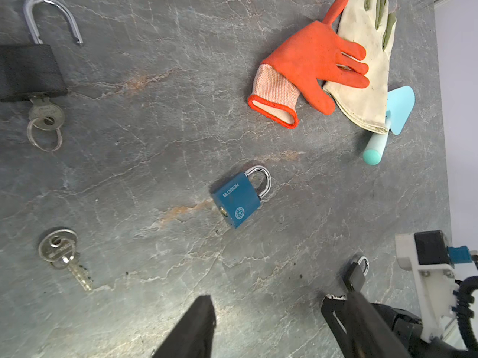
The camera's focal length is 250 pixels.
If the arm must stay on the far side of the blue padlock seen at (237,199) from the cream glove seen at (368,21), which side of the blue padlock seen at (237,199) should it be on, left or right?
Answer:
left
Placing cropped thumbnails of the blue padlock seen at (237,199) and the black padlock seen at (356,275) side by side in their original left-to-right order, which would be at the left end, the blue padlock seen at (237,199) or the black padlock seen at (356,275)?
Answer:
the blue padlock
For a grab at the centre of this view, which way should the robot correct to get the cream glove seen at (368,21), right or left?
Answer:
right
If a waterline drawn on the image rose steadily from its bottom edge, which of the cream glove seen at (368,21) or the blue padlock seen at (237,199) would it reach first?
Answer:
the blue padlock
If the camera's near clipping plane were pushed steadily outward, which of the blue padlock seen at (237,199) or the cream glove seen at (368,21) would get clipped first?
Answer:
the blue padlock
